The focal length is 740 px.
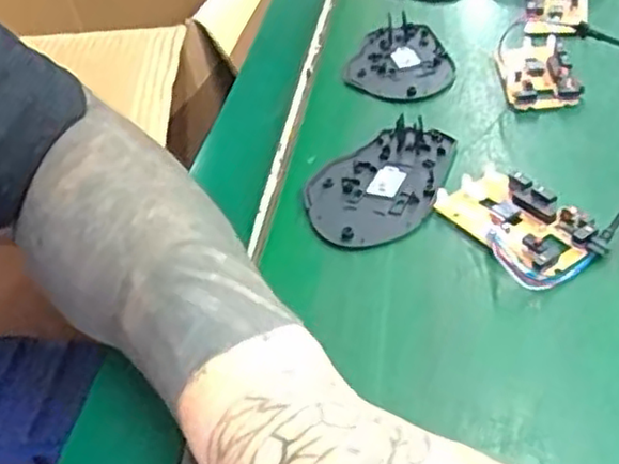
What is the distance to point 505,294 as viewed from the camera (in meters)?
0.341

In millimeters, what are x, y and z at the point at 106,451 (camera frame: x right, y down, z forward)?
(-82, 89, 309)

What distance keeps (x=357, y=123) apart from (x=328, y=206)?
86 millimetres

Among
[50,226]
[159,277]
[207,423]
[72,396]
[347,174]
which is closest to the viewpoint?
[207,423]

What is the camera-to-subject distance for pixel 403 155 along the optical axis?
0.432 m

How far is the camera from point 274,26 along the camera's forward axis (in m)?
1.199

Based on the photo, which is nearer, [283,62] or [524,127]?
[524,127]

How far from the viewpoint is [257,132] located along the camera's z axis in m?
1.250

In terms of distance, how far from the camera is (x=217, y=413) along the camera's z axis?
0.243 m

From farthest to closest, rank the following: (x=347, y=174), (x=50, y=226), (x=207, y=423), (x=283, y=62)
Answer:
(x=283, y=62)
(x=347, y=174)
(x=50, y=226)
(x=207, y=423)

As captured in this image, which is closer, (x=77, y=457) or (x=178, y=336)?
(x=178, y=336)

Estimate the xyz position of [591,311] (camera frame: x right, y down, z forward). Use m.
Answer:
(0.127, 0.036, 0.325)

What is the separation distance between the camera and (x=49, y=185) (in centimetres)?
33.9

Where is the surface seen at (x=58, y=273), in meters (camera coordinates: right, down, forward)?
(-0.108, 0.018, 0.329)

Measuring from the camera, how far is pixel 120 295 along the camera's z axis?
298 millimetres

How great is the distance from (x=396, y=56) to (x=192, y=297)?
0.317 metres

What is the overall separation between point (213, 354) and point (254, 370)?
0.017 meters

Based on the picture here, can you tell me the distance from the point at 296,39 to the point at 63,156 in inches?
34.82

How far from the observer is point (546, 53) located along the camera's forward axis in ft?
1.611

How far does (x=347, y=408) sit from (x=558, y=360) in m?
0.120

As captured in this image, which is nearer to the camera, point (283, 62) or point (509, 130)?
point (509, 130)

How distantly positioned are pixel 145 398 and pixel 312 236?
0.398 ft

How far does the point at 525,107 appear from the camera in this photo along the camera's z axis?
0.455m
